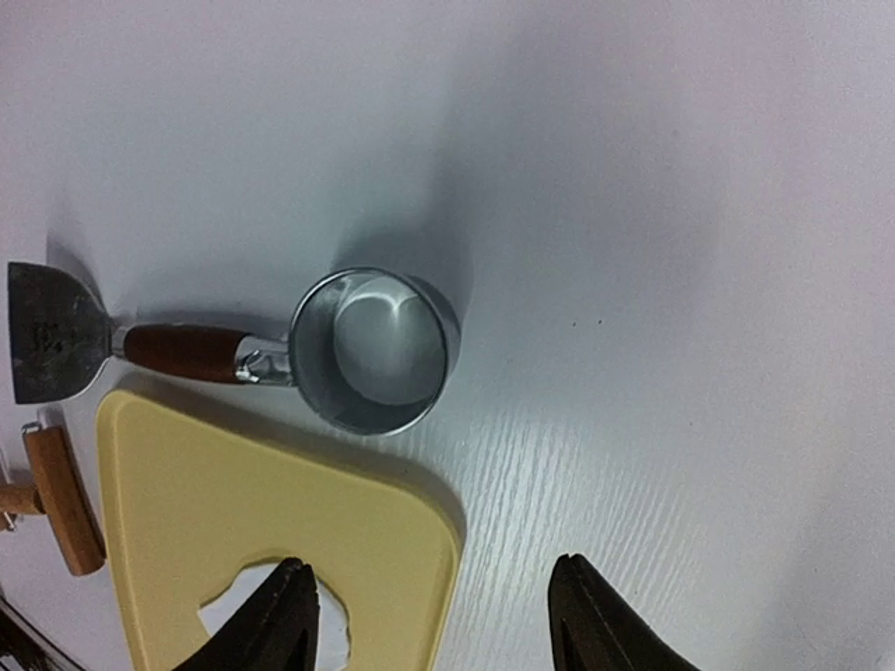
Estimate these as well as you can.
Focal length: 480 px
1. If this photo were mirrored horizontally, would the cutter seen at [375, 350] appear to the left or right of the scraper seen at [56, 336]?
left
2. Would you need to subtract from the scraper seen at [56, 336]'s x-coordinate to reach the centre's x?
no
